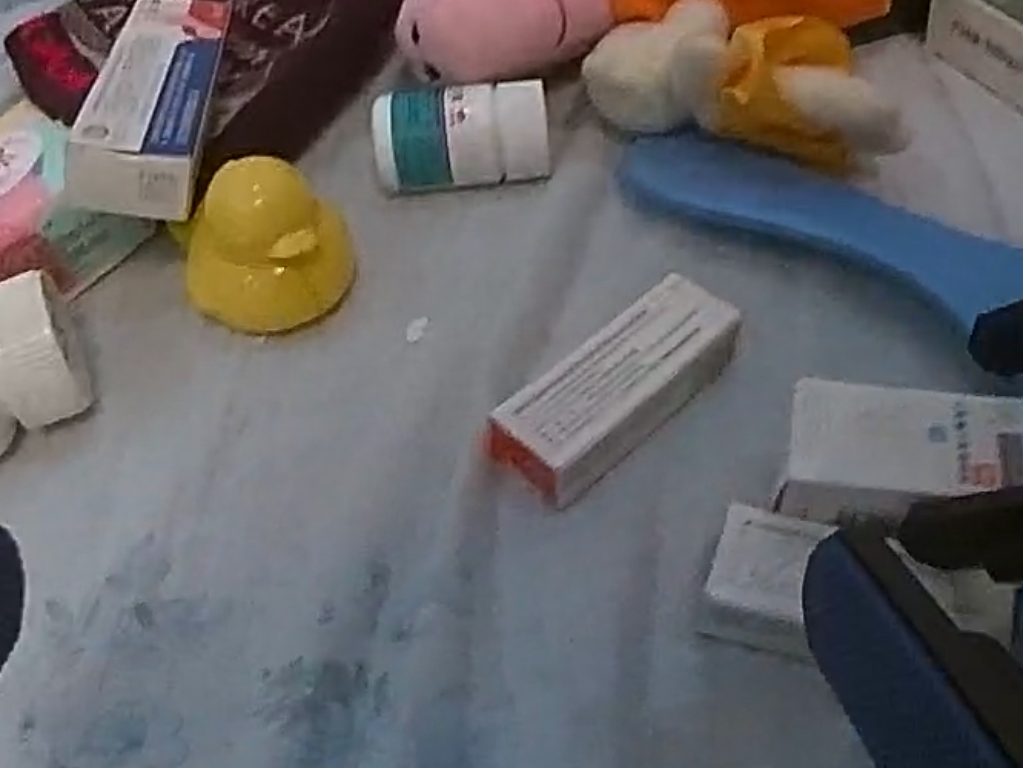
Which way would a fan aimed from the small teal-capped bottle near (461, 135) at the yellow duck push the air, left or right as seen by the camera? Answer: left
Mirror the photo across its vertical centre line. From the small teal-capped bottle near (461, 135), which way is the yellow duck now, left or right? Answer: right
The pale blue cloth near (254, 754) lands on which side, right or left, if the image is flipped top-to-bottom? Answer: left
